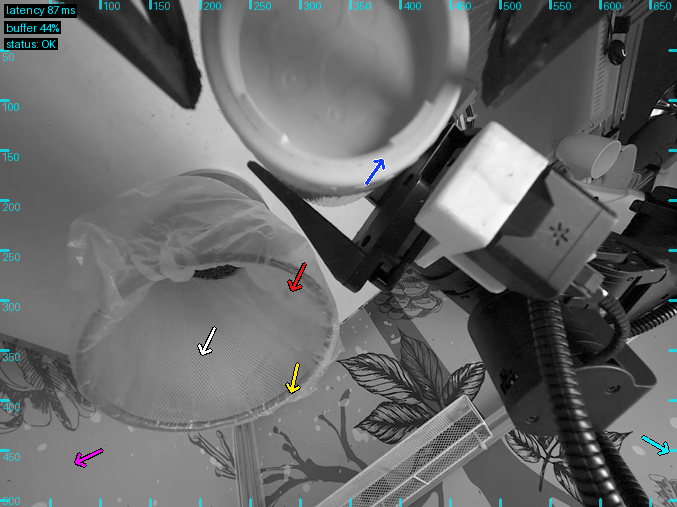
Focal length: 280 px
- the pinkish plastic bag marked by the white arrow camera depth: 0.399 m
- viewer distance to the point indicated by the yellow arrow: 0.366 m
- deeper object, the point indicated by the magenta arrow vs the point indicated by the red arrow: the point indicated by the magenta arrow
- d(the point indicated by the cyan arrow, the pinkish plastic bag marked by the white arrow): 0.701 m
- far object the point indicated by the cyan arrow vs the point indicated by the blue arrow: the point indicated by the cyan arrow
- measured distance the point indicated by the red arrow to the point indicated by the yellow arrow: 0.154 m
